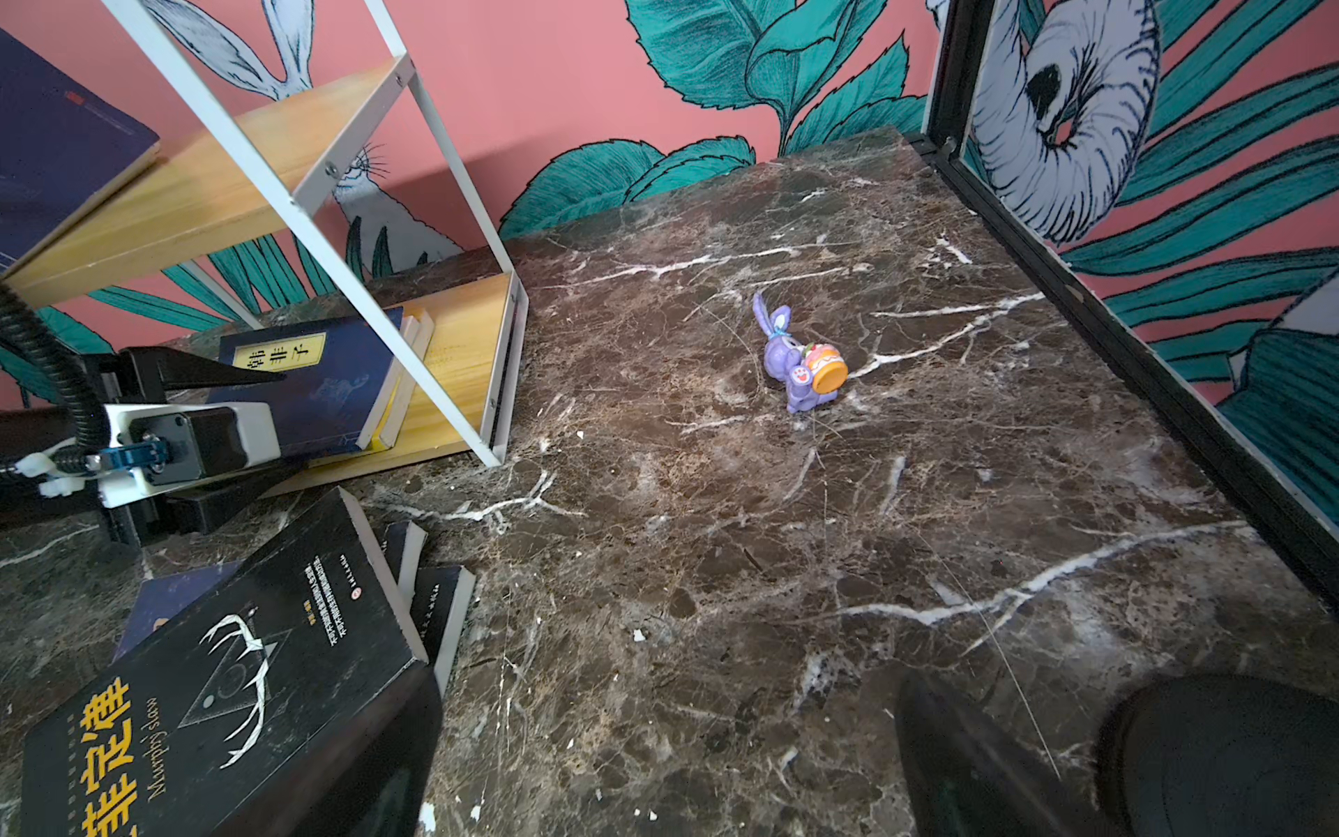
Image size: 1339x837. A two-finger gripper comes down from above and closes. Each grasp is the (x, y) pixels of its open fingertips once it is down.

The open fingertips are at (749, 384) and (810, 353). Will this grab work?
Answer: Yes

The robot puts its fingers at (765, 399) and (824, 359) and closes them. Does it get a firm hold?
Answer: Yes

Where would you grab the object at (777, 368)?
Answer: [[745, 379], [867, 382]]

